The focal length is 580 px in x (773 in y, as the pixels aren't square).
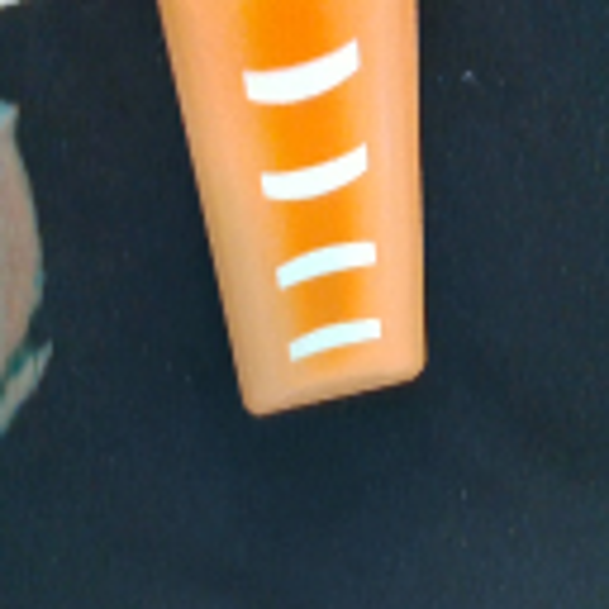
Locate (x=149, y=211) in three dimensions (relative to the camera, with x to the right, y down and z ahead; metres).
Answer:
(-0.034, -0.016, 0.129)

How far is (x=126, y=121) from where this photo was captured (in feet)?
0.40

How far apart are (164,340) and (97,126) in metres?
0.04

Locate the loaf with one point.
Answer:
[306,216]

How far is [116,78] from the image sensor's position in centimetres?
11.7

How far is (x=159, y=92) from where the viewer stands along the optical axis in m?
0.12

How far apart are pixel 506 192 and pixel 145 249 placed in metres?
0.08

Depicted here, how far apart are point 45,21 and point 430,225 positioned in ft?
0.28

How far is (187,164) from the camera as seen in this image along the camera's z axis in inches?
4.88

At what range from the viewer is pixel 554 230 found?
0.13 meters

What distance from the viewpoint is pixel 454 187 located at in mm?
124

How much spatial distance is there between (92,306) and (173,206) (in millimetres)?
29

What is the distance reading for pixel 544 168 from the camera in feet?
0.40

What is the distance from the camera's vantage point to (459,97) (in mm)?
116

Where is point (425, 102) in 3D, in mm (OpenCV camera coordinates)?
(24, -31, 117)
